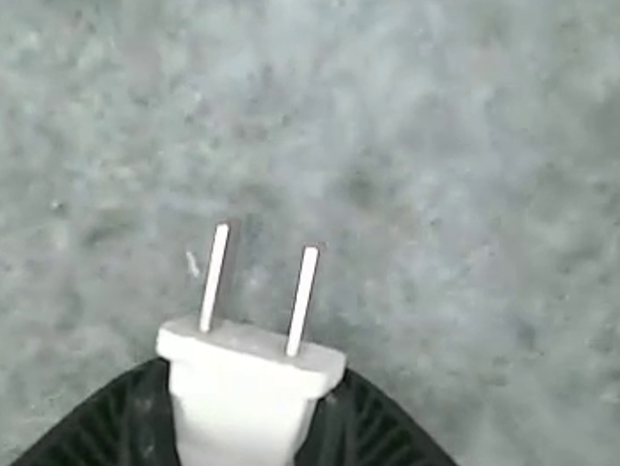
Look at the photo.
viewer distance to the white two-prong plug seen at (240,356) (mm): 116
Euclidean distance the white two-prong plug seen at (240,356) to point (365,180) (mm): 34
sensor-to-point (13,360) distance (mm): 131
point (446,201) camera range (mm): 131
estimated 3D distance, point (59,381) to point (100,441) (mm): 31
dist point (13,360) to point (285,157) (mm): 56
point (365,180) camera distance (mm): 127
